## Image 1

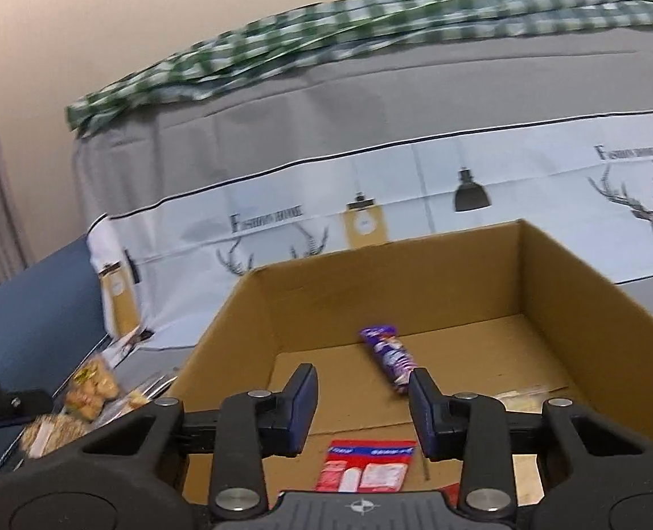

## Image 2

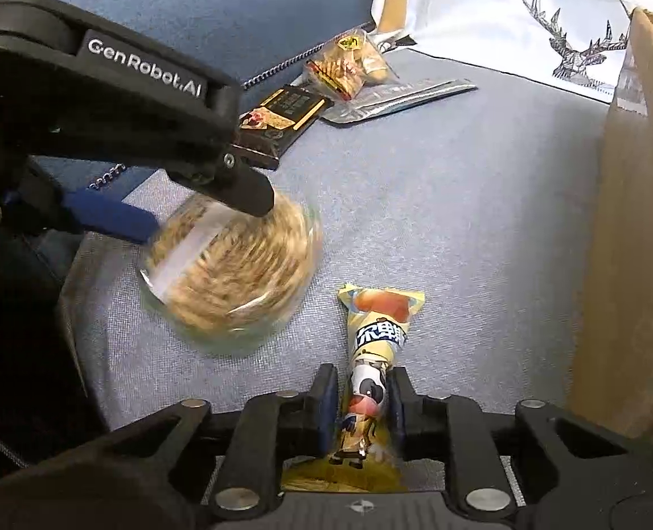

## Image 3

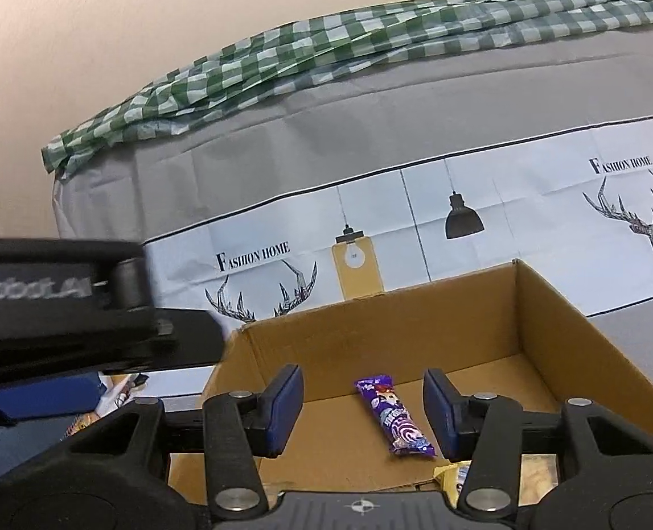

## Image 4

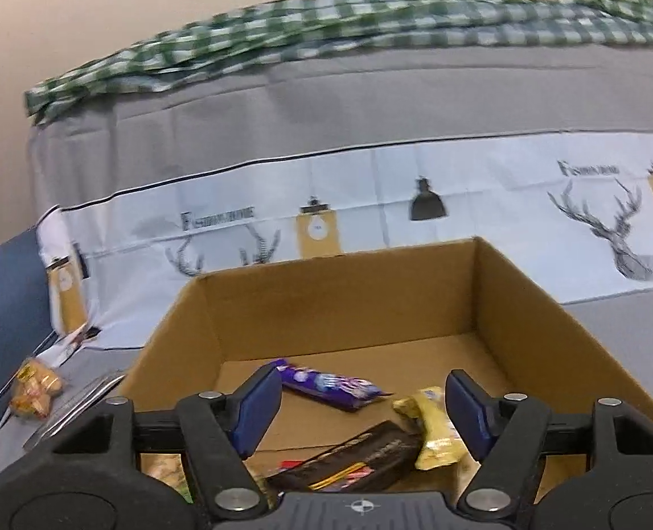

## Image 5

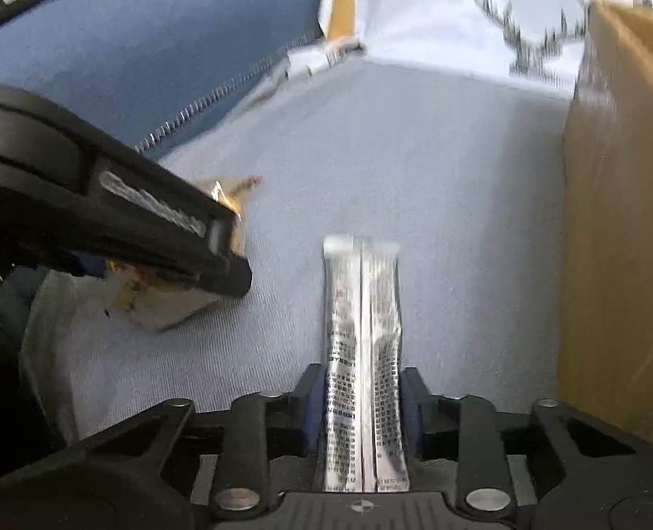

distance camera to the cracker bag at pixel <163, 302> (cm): 19.6
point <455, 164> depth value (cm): 30.4
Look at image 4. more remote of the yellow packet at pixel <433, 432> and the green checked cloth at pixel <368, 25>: green checked cloth
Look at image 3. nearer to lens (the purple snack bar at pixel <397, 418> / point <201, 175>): purple snack bar at pixel <397, 418>
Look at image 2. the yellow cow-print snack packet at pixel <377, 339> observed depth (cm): 14.3
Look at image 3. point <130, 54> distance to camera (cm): 78.3
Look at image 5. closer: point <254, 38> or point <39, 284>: point <39, 284>
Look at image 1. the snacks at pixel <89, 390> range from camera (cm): 45.5
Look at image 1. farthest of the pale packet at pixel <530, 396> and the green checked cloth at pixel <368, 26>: green checked cloth
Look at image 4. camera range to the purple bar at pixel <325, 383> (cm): 34.6
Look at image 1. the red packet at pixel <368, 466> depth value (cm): 26.7
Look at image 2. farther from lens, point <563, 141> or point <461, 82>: point <461, 82>
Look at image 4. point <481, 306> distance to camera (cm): 39.7
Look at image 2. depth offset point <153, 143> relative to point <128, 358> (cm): -8.6
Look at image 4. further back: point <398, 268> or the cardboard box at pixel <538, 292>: point <398, 268>
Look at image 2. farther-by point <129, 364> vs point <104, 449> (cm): 12.4
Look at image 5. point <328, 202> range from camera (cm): 28.1
